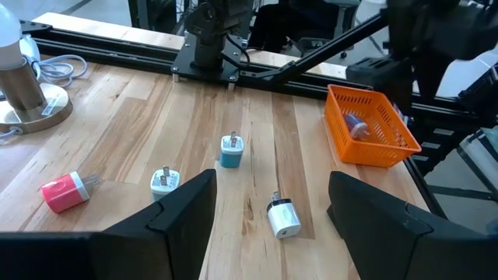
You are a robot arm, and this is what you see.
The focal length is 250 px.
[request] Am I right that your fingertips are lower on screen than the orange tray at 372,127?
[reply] Yes.
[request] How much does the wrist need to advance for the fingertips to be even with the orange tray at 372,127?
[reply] About 35.7 centimeters.
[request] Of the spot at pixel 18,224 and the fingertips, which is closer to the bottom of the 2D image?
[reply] The spot at pixel 18,224.
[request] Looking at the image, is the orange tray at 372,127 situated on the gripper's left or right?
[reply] Right.
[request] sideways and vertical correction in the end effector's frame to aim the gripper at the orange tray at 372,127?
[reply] Right by 21.7 centimeters and down by 8.0 centimeters.
